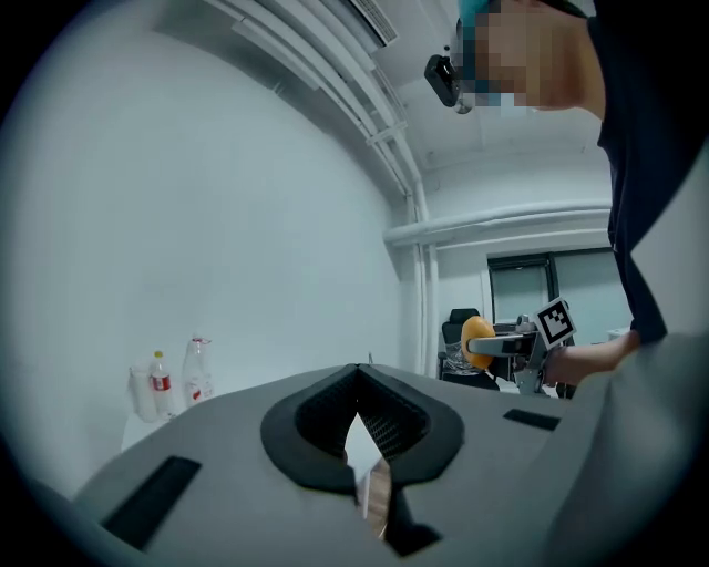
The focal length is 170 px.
The additional distance from the camera to the surface at <410, 337>, beyond the surface at <298, 325>, is 1.2 meters.
The distance between the lens and the surface at <413, 228> is 1.8 meters.
The surface at <463, 265> lies at roughly 1.9 meters from the camera.
The camera depth at the surface at <213, 388> is 0.5 meters.
